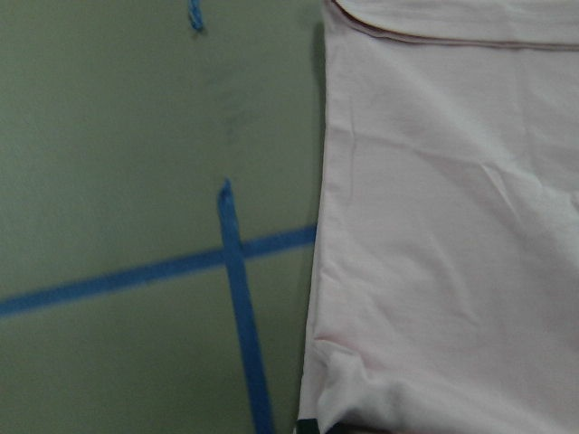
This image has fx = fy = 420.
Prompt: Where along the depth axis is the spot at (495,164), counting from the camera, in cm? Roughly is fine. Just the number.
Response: 23

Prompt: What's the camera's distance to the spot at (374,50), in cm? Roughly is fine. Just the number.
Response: 26

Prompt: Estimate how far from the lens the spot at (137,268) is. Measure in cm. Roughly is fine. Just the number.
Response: 24

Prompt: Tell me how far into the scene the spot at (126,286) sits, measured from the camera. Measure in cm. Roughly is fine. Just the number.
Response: 24

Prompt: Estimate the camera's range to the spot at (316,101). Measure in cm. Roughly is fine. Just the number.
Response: 26

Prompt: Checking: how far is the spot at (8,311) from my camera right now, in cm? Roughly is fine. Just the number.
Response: 24

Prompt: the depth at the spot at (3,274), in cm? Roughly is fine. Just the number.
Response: 25

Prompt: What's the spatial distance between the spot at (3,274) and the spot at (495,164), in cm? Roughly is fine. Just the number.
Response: 29

